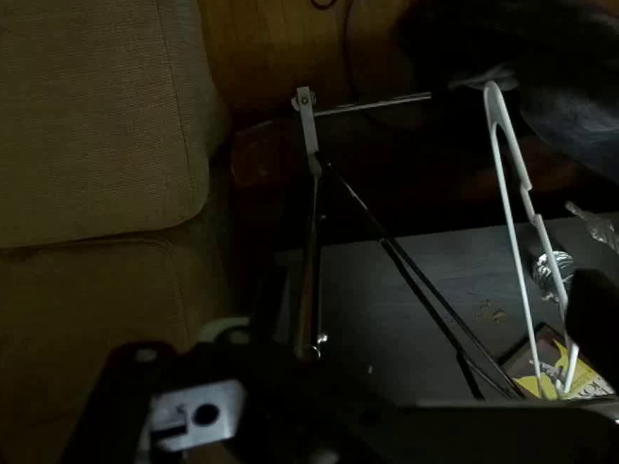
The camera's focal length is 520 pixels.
Between the surface at <340, 100> and the surface at <469, 431>, the one that comes first in depth is the surface at <469, 431>.
Measured in 3D, the distance from the surface at <401, 53> to the surface at <469, 431> is 1065 mm.
Seen from the camera, the surface at <550, 78> lies at a depth of 562 mm.
Judging by eye, the surface at <200, 210> is 773 mm from the camera.
The surface at <520, 92> is at a depth of 642 mm.
For the surface at <401, 53> versus the surface at <360, 410>, closer to the camera is the surface at <360, 410>.
A straight line from the surface at <200, 210> to the surface at <340, 100> would be 466 mm long.
The straight-line distance between the surface at <520, 92> and the surface at <550, 78> is 80 mm.
